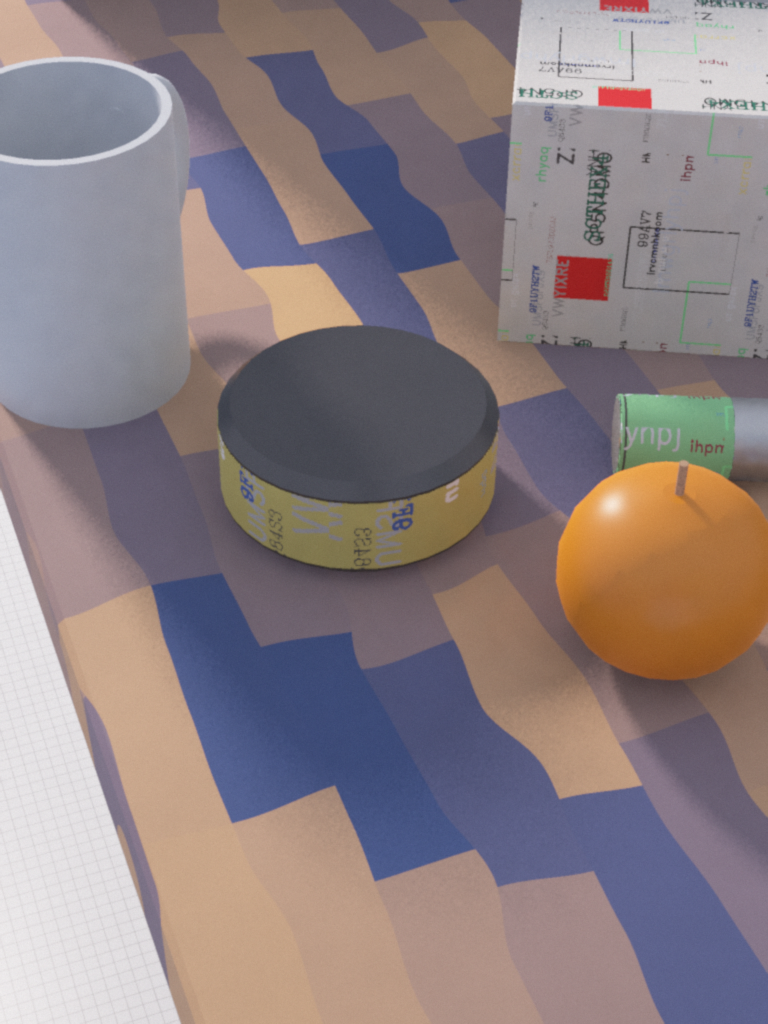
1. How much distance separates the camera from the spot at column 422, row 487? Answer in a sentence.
Seen from the camera, the spot at column 422, row 487 lies at a depth of 0.510 metres.
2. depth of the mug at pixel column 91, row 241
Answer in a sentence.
Seen from the camera, the mug at pixel column 91, row 241 lies at a depth of 0.535 metres.
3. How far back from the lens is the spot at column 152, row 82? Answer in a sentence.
The spot at column 152, row 82 appears at a camera distance of 0.555 metres.
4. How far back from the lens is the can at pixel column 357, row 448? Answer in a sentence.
Relative to the camera, the can at pixel column 357, row 448 sits at a depth of 0.518 metres.
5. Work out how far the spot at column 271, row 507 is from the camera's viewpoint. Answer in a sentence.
From where the picture was taken, the spot at column 271, row 507 is about 0.518 metres away.
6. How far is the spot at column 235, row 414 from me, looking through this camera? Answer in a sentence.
Judging by eye, the spot at column 235, row 414 is 0.529 metres from the camera.
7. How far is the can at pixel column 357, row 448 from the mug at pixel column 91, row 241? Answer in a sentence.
From the can at pixel column 357, row 448 to the mug at pixel column 91, row 241 it is 0.103 metres.
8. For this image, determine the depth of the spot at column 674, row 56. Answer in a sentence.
Judging by eye, the spot at column 674, row 56 is 0.583 metres from the camera.
